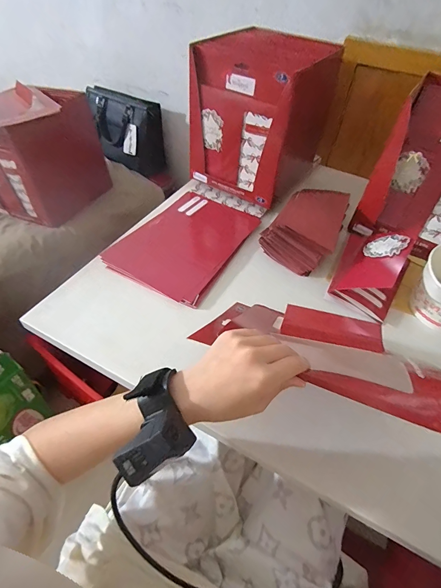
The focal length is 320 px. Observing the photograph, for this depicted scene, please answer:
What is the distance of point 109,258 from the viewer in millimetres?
568

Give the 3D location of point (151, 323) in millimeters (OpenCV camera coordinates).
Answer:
(-104, 44, 489)

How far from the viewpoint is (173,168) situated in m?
1.161

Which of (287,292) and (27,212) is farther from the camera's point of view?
(27,212)

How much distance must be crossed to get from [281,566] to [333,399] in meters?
0.198

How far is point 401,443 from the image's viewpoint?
37.2 cm

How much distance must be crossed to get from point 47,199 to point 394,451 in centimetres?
86.6

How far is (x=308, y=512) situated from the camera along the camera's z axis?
386mm

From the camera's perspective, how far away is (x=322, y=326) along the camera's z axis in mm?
434

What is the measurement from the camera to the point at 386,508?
359 mm

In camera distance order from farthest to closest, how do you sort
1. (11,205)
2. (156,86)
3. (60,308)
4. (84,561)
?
(156,86) > (11,205) > (60,308) > (84,561)

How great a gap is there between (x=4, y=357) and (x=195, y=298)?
0.392m

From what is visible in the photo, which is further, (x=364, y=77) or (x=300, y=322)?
(x=364, y=77)

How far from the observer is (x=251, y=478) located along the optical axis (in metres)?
0.441

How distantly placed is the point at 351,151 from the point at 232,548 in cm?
83.9

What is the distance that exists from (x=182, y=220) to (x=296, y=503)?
0.513 m

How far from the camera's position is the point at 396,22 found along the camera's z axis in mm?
638

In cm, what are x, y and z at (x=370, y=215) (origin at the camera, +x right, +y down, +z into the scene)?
(27.3, -14.3, 59.2)

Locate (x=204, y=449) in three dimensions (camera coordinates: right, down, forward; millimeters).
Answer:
(-20, 200, 417)

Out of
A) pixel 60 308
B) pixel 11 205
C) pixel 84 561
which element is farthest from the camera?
pixel 11 205

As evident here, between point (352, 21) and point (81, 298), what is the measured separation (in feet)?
2.512

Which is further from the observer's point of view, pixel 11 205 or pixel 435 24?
pixel 11 205

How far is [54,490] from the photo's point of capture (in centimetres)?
32.5
